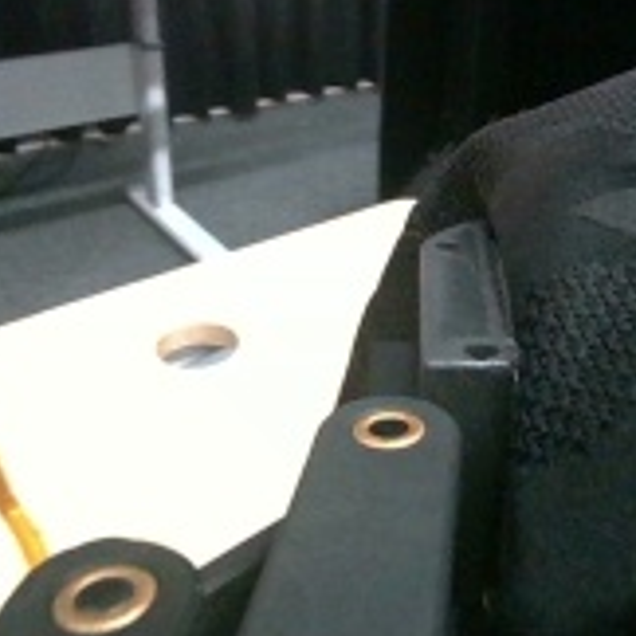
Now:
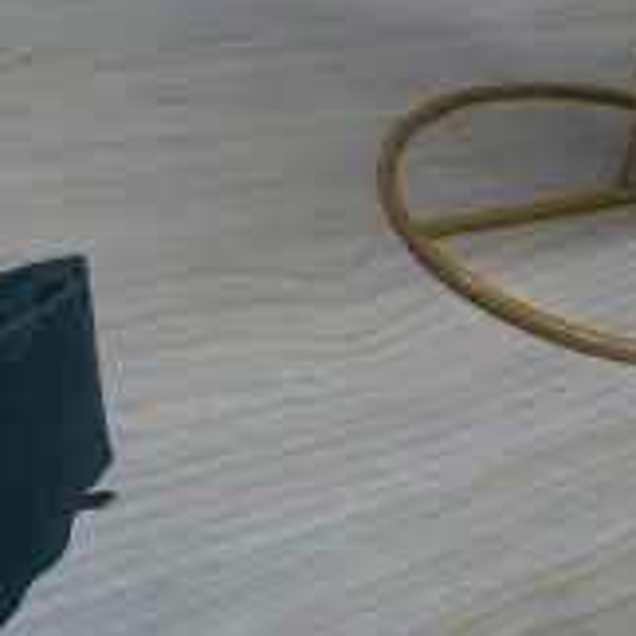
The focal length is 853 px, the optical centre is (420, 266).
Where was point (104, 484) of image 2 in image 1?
out of view
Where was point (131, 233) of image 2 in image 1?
out of view
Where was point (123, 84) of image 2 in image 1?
out of view
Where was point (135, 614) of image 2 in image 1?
out of view
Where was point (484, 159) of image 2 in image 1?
out of view
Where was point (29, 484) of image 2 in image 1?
on the gripper
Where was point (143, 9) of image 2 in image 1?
out of view
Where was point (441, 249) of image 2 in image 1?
out of view
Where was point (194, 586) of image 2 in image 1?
out of view
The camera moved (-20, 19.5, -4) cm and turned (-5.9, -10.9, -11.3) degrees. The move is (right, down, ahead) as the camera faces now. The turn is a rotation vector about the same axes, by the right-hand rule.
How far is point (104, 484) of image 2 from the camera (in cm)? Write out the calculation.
In image 1: out of view, so can't triangulate
Estimated depth ≈ 16.7 cm
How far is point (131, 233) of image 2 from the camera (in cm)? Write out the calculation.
In image 1: out of view, so can't triangulate
Estimated depth ≈ 23.3 cm
